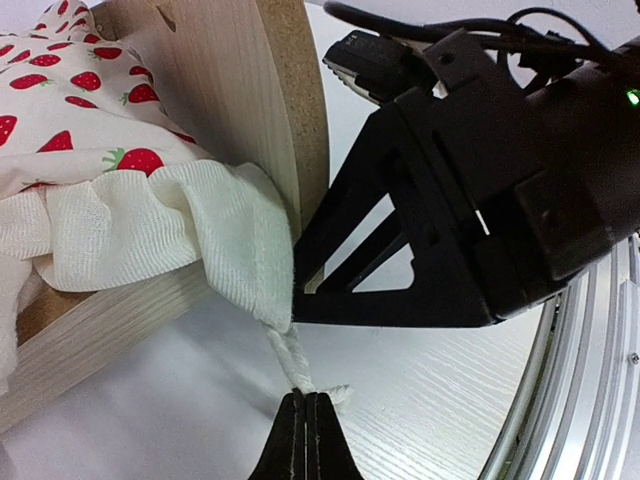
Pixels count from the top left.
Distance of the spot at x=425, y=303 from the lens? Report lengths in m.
0.077 metres
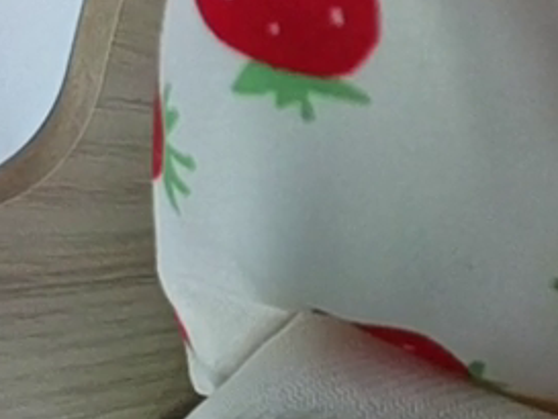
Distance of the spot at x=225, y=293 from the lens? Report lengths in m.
0.078 metres
